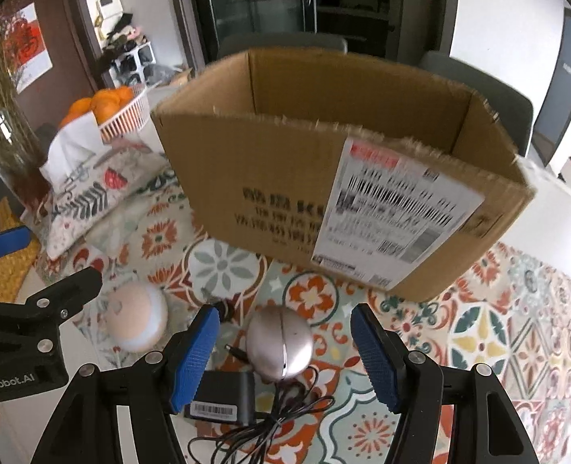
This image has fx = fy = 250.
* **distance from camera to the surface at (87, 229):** 10.9 in.
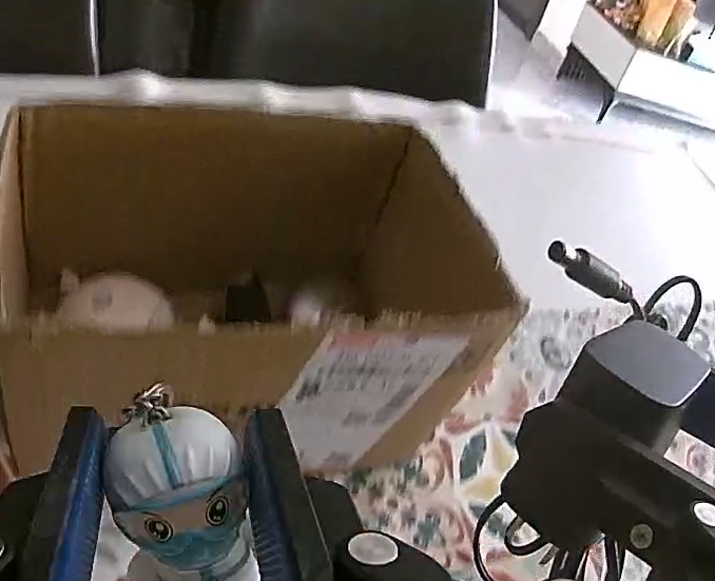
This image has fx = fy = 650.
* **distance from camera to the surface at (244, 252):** 16.5 in.
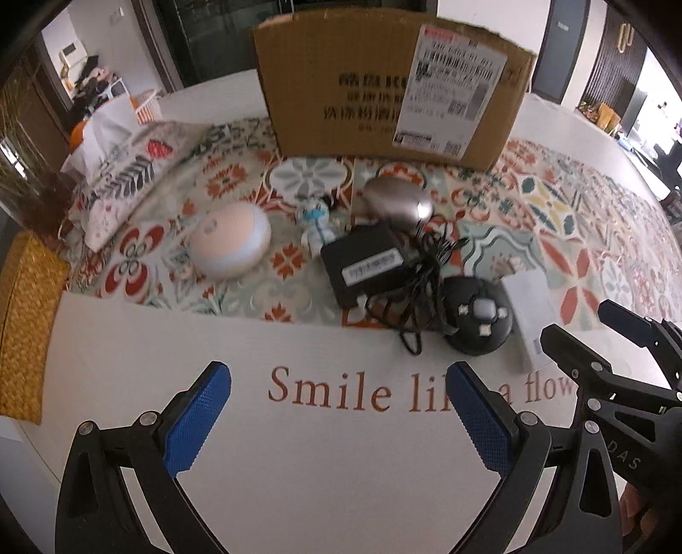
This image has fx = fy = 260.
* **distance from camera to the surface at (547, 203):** 8.7 in.
